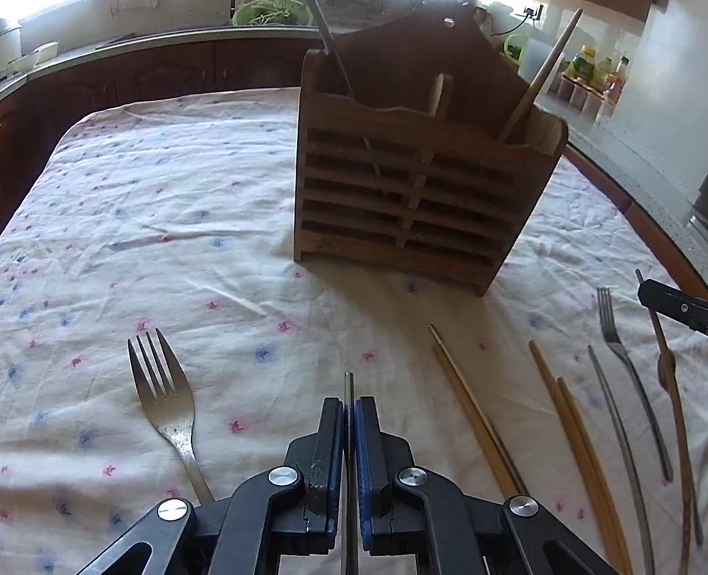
The distance between the lens and the wooden utensil holder at (420,196) is 202 millimeters.
From where the picture was taken, the slim fork at (615,342) is about 246 millimeters away.
In camera coordinates, the surface at (248,362) has a depth of 183 millimeters.
Along the camera's viewing axis, the surface at (582,51) is 882 millimeters out.
Comparing the surface at (618,433) and the surface at (573,245), the smaller distance from the camera belongs to the surface at (618,433).
Measured from the camera, the surface at (82,310) is 182 millimeters away.
The camera sees the surface at (530,125) at a depth of 195 millimeters.
